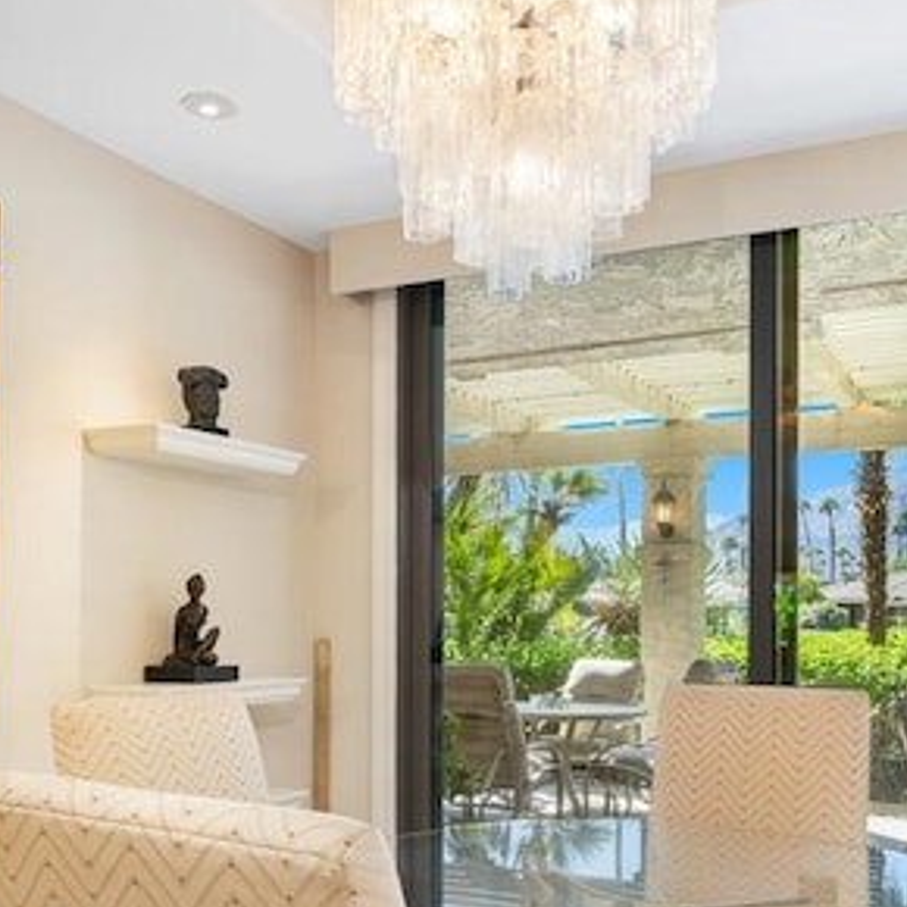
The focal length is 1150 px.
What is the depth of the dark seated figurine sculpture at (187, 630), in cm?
321.7
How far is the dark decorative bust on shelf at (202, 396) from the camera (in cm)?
322.1
